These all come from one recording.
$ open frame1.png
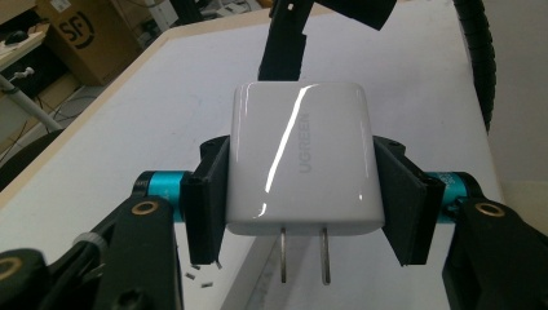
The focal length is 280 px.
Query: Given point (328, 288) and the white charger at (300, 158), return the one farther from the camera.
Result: Point (328, 288)
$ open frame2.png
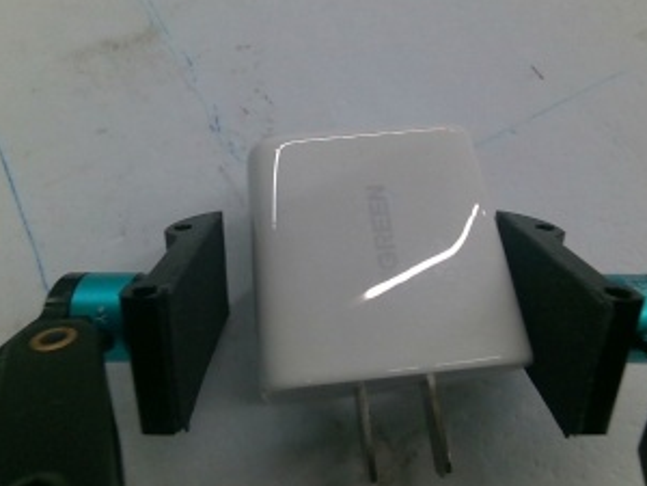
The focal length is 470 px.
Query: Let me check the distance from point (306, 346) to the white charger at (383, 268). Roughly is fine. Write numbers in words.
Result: Two centimetres
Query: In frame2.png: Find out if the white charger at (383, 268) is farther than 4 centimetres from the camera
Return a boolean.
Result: True
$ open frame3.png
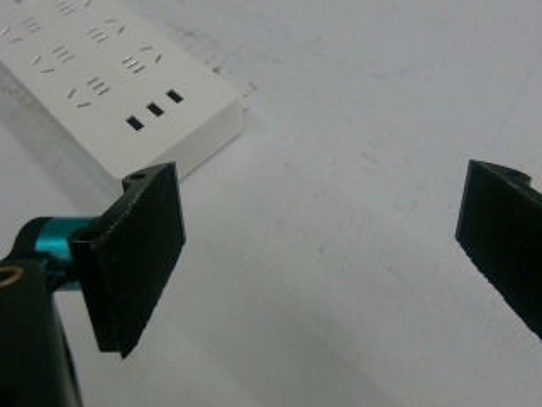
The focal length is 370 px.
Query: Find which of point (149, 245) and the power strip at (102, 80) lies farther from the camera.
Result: The power strip at (102, 80)
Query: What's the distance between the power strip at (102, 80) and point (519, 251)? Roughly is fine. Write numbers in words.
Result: Twenty-three centimetres
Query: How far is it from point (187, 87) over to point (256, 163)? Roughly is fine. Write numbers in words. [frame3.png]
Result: Six centimetres
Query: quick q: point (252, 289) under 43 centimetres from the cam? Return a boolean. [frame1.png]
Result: True
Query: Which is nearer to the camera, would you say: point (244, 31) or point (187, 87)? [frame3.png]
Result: Point (187, 87)
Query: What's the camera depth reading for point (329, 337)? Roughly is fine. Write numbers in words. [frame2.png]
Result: Seven centimetres
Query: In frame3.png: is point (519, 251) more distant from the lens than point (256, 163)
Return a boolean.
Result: False
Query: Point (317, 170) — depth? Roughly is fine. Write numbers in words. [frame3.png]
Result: Twenty-two centimetres
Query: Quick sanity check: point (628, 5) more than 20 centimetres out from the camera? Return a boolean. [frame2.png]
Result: False
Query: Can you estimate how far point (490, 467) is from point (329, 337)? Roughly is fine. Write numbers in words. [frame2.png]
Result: Five centimetres
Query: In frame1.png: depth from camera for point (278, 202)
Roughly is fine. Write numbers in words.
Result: Eight centimetres
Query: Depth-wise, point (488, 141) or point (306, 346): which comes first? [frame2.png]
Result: Point (306, 346)
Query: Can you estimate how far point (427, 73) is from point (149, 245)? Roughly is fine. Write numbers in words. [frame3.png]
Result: Twenty-four centimetres
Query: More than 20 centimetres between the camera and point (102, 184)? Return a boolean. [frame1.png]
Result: True
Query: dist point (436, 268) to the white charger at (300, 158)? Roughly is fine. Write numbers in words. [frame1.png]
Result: Fourteen centimetres
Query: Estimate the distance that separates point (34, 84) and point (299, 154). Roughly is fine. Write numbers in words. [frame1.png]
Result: Two hundred sixty-three centimetres
